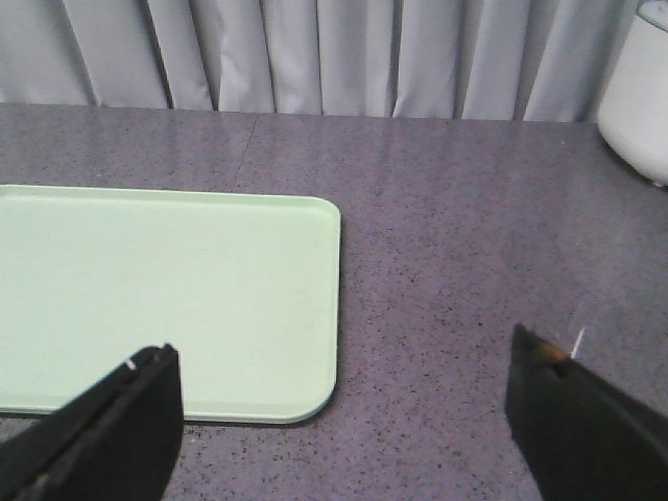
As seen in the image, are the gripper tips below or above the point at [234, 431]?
The gripper tips appear above the point at [234, 431] in the image.
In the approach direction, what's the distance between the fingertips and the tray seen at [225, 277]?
I'd say 30.6 centimeters.
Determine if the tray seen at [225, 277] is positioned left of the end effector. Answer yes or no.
yes
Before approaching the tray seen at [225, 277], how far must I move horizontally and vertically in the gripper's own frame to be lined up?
Go 9.6 centimeters left and 11.6 centimeters down.
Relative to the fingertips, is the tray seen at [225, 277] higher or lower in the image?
In the image, the tray seen at [225, 277] appears higher than the fingertips.
